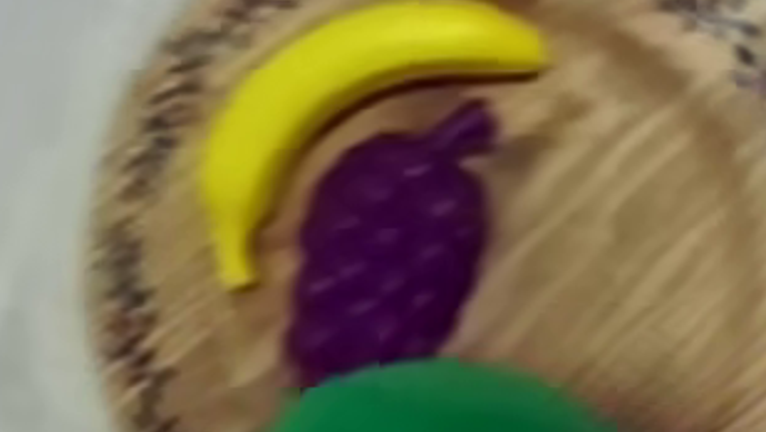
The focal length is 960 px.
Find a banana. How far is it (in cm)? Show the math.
Location: (422, 36)
Endpoints: (206, 210), (485, 3)
Apparent size = √((485 - 206)² + (210 - 3)²) = 347 px
Real size ≈ 13.6 cm
Distance = focal length · real size / apparent size = 960 · 13.6 / 347 = 37.6 cm
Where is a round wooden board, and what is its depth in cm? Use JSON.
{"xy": [675, 296], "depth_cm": 36.4}
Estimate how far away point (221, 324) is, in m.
0.398
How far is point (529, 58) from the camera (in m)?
0.356
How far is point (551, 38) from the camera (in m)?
0.372
